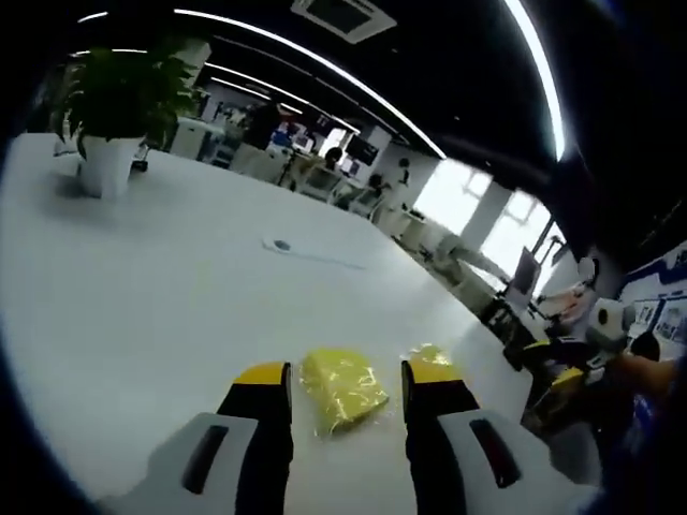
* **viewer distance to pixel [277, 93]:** 469.7 cm.
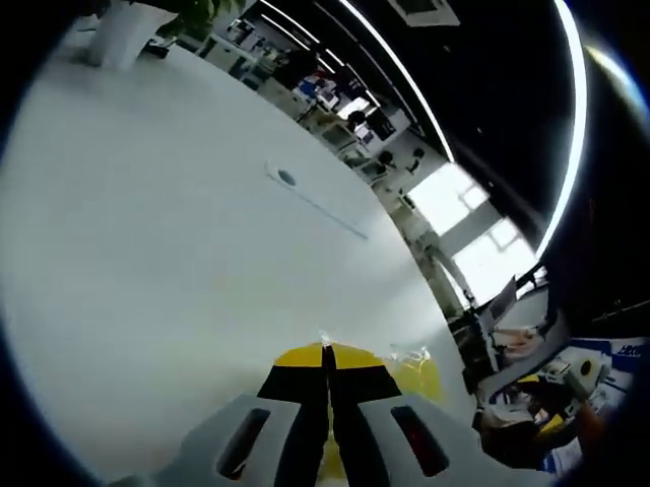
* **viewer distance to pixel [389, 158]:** 277.8 cm.
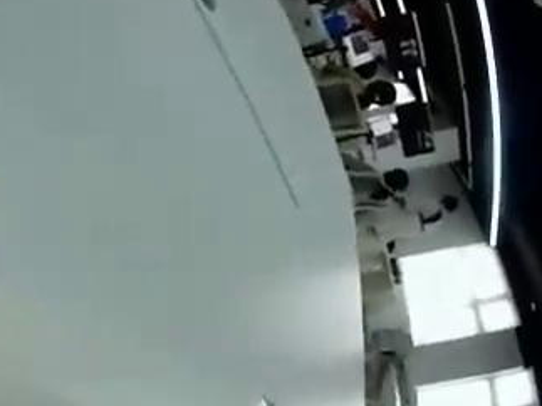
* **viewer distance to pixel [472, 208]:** 565.0 cm.
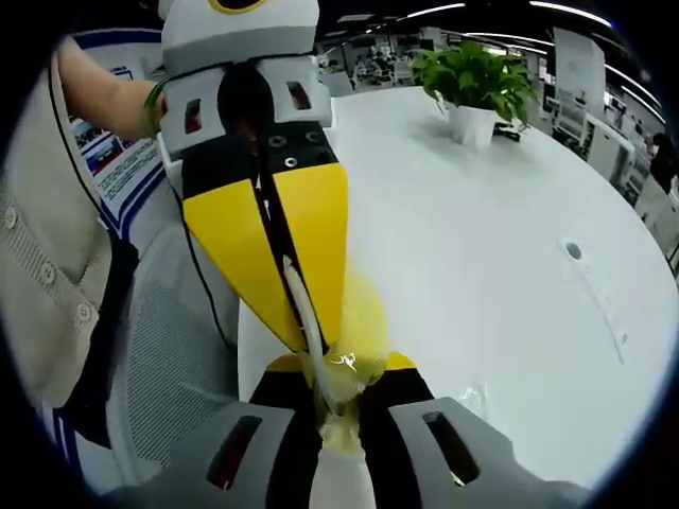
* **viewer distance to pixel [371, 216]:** 41.0 cm.
